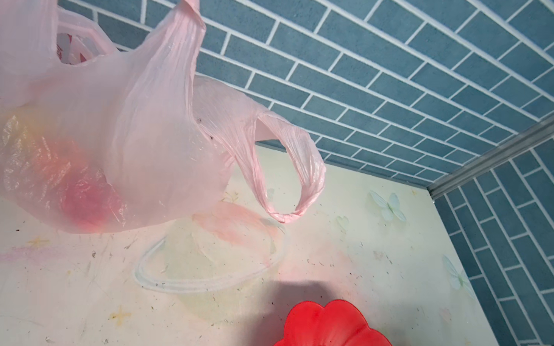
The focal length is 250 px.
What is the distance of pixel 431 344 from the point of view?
1.749ft

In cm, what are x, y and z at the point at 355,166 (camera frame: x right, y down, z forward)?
(21.3, -0.9, 77.8)

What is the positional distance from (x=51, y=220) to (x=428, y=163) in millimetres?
905

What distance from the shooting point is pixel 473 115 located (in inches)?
27.34

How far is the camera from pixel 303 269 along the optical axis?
46.6 cm

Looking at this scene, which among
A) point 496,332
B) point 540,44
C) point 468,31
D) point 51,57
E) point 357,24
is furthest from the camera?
point 496,332

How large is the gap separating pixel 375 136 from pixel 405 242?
0.844 feet

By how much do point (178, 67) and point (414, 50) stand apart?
18.20 inches

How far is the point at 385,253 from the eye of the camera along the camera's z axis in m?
0.61

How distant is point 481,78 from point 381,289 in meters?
0.44

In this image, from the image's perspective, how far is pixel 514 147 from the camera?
799 mm

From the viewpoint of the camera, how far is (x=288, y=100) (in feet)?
1.80

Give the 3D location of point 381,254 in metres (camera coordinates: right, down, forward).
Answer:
(0.232, 0.178, 0.603)

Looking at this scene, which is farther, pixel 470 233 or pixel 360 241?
pixel 470 233

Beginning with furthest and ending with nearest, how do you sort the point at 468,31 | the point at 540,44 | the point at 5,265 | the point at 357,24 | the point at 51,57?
the point at 540,44, the point at 468,31, the point at 357,24, the point at 5,265, the point at 51,57

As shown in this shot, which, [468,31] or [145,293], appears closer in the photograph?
[145,293]

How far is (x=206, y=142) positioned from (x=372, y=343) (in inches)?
12.72

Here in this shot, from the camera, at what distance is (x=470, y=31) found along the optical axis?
0.52 metres

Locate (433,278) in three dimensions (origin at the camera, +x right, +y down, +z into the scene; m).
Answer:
(0.373, 0.244, 0.655)

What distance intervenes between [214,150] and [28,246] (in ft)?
0.87

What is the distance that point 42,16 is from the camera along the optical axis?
17.4 centimetres

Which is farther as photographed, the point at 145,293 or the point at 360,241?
the point at 360,241

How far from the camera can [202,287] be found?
1.144 feet
